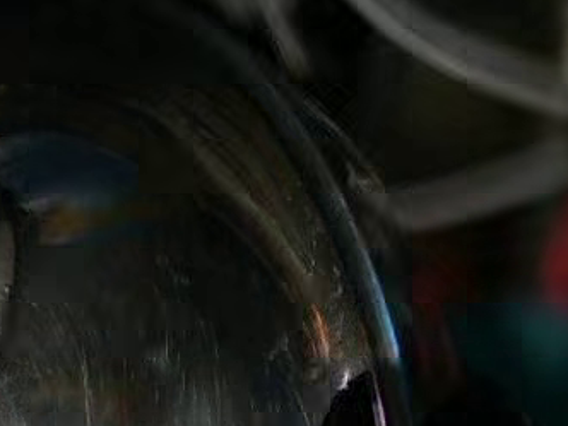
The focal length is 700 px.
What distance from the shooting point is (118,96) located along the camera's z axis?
0.147 meters

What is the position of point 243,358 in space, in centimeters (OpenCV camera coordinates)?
(-0.7, 2.7, 13.2)

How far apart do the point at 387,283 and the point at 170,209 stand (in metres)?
0.067

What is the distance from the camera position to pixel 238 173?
5.03 inches

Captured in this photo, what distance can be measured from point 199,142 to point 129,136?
0.021 meters

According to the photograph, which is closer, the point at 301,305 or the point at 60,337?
the point at 301,305

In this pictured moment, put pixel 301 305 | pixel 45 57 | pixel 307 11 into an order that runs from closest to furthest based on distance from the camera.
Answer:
pixel 301 305
pixel 45 57
pixel 307 11

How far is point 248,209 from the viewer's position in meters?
0.129

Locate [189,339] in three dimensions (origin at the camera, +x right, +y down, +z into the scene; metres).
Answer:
(-0.019, 0.025, 0.142)

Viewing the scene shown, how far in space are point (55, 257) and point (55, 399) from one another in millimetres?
32

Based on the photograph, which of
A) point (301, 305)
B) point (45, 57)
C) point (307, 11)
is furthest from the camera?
point (307, 11)

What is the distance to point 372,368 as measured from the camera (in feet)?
0.281

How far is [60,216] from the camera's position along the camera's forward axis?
163 mm

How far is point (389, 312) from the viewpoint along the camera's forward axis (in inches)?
3.47

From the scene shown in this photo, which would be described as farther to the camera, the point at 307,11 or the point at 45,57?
the point at 307,11

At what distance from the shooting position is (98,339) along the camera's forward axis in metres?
0.156

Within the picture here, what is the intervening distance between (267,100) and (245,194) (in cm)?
2.3

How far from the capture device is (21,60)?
156 millimetres

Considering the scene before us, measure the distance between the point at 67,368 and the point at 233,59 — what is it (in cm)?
8.3

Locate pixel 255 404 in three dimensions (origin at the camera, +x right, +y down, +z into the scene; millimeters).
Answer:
(-5, 35, 128)

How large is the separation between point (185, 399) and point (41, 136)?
6.7cm

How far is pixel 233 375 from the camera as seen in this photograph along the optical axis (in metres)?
0.133
